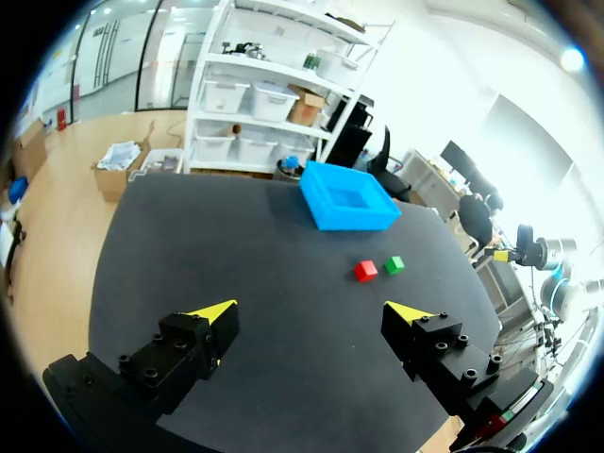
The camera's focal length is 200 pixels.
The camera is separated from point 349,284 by 0.359 metres.
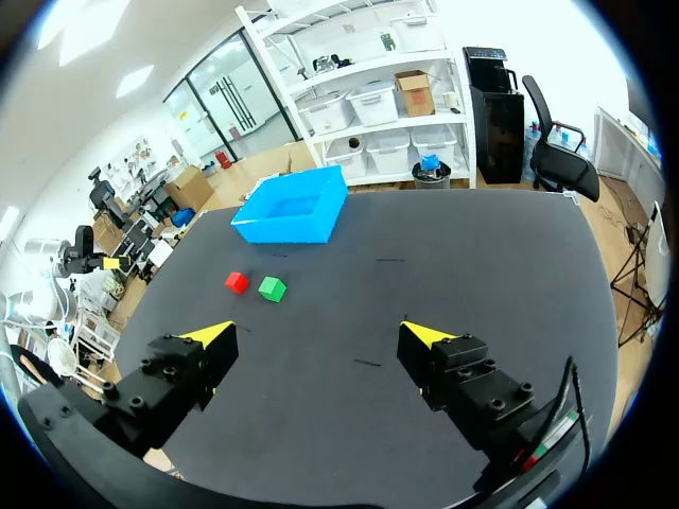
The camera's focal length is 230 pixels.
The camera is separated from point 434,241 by 0.329 metres.
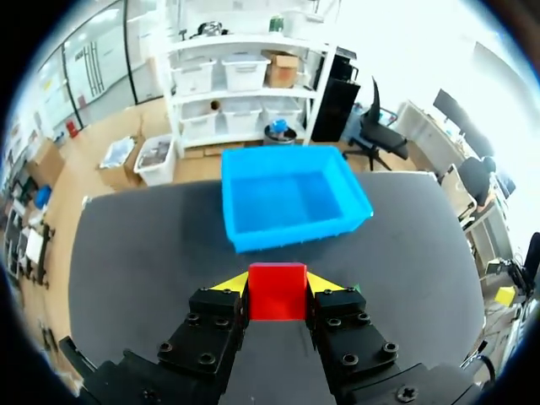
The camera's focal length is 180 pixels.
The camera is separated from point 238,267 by 0.260 metres.
